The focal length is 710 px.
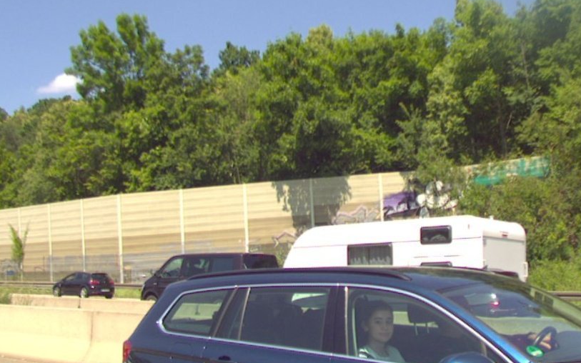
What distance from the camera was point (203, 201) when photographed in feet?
141

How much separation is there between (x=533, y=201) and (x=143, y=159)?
24.4 meters

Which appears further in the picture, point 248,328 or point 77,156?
point 77,156

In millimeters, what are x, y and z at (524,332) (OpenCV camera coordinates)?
(1485, 931, 4472)

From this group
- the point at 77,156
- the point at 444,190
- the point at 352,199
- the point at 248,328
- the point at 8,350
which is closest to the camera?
the point at 248,328

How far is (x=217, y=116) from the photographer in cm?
4685

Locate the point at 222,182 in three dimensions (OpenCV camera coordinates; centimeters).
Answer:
(-459, 9, 4839)

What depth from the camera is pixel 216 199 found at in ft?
141

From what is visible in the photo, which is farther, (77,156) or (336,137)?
(77,156)

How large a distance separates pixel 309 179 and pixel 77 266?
16656mm

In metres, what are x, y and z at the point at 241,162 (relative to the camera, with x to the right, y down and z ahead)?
(-2.99, -1.09, 43.87)

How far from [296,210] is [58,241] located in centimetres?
1751

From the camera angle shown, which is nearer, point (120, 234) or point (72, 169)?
point (120, 234)

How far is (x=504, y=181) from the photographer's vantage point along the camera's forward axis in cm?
3625

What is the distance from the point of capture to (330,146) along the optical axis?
136 ft

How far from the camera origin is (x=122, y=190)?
50114 mm

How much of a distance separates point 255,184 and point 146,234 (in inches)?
291

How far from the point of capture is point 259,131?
43.5m

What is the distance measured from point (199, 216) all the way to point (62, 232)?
11039 millimetres

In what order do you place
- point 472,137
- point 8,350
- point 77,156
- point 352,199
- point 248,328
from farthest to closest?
point 77,156, point 472,137, point 352,199, point 8,350, point 248,328

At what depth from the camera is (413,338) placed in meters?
5.17

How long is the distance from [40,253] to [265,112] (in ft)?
66.5

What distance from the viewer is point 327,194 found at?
137 feet
